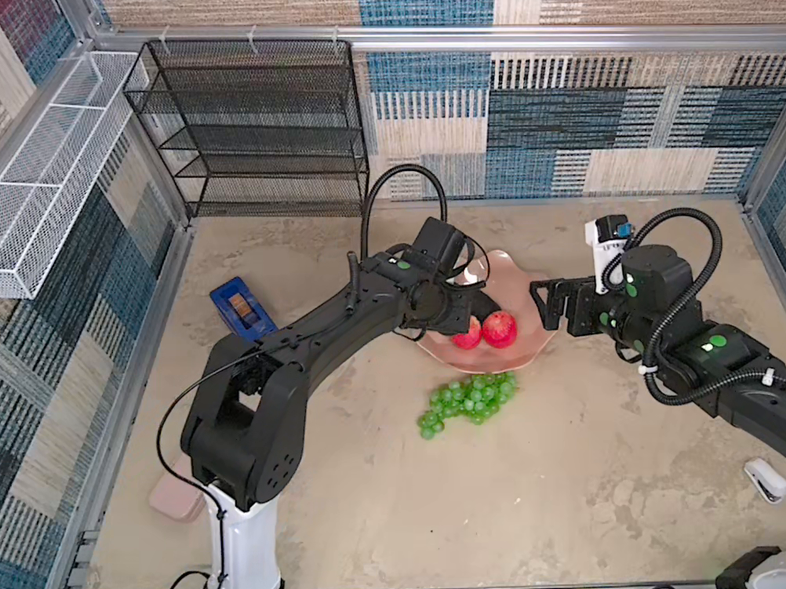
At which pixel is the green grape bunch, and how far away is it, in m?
(474, 398), 0.900 m
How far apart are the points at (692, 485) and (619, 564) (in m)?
0.163
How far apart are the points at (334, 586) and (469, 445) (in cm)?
26.9
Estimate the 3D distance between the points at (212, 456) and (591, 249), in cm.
47.1
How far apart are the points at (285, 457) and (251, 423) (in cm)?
4.8
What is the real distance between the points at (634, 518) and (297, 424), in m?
0.553
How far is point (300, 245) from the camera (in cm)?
117.9
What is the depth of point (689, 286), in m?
0.600
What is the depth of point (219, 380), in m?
0.518
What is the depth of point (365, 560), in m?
0.811
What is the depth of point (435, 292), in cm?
72.3
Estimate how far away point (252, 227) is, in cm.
119.9
